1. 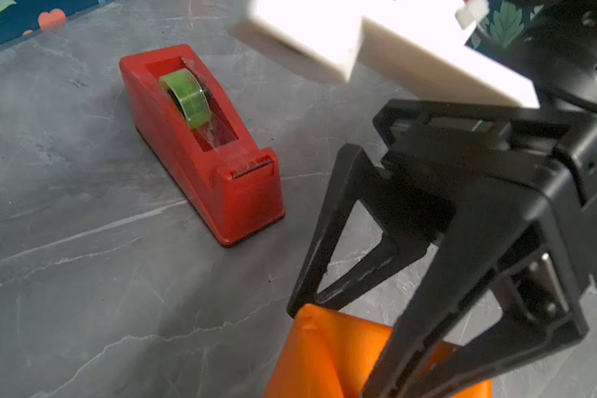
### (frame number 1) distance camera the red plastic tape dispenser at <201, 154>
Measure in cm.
It's 26.8 cm away.

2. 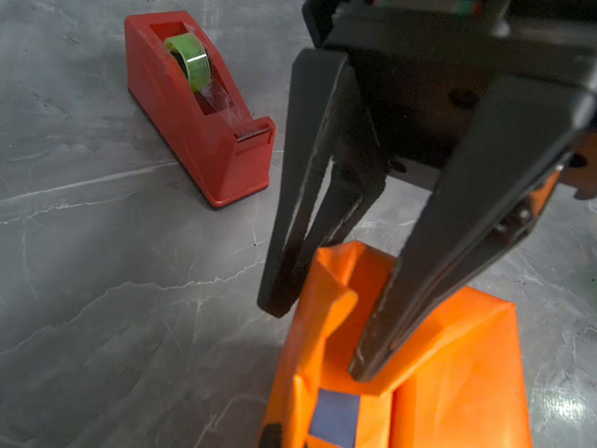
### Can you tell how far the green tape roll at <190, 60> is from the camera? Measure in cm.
Around 26.5 cm.

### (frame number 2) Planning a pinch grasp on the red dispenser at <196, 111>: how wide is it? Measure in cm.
I'd say 7.7 cm.

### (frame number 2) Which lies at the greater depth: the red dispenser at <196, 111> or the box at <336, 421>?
Looks like the red dispenser.

